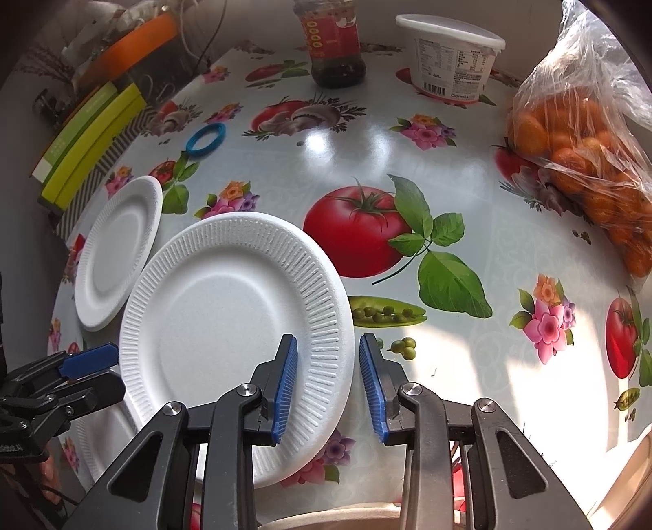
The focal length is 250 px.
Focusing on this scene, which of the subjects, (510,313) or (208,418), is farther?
(510,313)

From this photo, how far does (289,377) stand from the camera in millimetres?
96

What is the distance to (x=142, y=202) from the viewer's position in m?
0.20

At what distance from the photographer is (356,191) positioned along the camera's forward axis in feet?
0.54

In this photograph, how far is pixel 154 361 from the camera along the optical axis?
142 mm

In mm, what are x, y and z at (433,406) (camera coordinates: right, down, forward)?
(34, 41, 67)

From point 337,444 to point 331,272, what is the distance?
0.09 meters

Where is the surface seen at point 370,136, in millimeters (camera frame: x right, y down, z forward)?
(38, -119, 186)

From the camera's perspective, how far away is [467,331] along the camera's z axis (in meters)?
0.12

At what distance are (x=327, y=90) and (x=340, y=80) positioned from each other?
0.02 m

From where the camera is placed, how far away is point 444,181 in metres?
0.16

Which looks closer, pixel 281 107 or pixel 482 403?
pixel 482 403

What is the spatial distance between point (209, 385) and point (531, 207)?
0.26 meters

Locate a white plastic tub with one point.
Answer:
(450, 57)

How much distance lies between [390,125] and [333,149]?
0.06m

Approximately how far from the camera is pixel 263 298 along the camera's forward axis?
0.473 ft

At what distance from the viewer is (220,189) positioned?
7.63 inches
